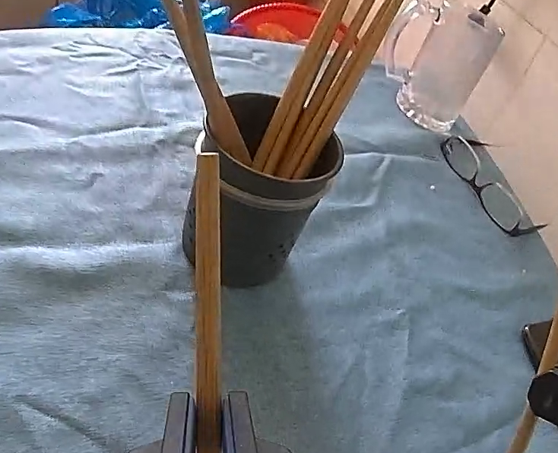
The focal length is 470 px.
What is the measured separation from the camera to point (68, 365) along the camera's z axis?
235mm

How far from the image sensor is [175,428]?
0.097 meters

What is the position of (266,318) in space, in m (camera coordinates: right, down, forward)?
(-0.008, 0.059, 0.298)

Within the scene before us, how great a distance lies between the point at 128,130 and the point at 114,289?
16.1 centimetres

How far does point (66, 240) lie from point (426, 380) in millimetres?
267

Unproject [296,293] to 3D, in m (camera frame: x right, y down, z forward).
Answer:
(0.012, 0.046, 0.320)

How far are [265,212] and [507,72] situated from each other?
0.605m

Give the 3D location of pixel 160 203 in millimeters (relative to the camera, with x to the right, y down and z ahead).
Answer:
(-86, -18, 334)

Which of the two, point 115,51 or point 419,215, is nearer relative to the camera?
point 419,215

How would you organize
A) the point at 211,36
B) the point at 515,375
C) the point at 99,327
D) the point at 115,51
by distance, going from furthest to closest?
the point at 211,36
the point at 115,51
the point at 515,375
the point at 99,327

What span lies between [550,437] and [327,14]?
1.157 ft

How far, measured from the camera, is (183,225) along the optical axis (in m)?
0.327

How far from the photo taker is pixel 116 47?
460 mm

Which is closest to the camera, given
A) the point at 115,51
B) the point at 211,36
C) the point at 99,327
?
the point at 99,327

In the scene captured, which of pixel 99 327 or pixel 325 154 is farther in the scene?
pixel 325 154

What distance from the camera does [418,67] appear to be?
1.705 feet

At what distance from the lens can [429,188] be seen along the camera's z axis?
1.497ft

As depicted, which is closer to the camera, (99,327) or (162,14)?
(99,327)

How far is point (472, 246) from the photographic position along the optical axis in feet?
1.385

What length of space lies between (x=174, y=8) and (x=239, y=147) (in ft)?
0.310

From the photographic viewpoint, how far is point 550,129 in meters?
0.592

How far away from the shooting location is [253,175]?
9.31 inches

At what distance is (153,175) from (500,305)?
317 mm
